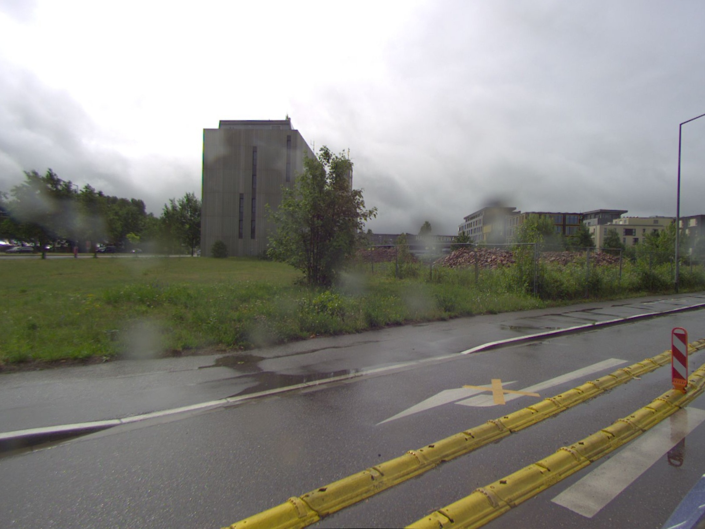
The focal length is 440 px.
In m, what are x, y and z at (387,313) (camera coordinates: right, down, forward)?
(0.80, 1.04, 9.76)

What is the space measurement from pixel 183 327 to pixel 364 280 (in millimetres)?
13974

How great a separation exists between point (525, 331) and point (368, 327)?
316 cm

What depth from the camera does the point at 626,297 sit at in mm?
17024

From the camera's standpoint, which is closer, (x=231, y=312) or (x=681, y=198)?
(x=231, y=312)

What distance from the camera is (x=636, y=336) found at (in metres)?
9.01

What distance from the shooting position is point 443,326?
9216 mm

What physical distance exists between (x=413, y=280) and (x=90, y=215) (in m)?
57.2

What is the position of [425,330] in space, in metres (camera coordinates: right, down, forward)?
(1.46, 1.27, 8.74)

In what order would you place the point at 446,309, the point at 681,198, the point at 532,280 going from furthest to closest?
the point at 681,198 → the point at 532,280 → the point at 446,309

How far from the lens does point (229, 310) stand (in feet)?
29.5

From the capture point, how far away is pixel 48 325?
7.70m

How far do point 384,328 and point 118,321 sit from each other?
481 centimetres

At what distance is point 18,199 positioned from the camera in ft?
170

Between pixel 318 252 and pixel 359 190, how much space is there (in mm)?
2706

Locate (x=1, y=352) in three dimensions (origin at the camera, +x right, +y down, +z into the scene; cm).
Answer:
(-449, 108, 575)

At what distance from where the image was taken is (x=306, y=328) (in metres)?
8.23

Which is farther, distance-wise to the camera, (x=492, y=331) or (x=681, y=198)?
(x=681, y=198)

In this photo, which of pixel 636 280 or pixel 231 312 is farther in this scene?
pixel 636 280

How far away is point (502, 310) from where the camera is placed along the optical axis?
39.3ft

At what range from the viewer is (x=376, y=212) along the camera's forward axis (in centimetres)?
1661

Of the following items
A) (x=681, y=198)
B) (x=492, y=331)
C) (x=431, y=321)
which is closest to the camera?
(x=492, y=331)

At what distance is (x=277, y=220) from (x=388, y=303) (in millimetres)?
7398
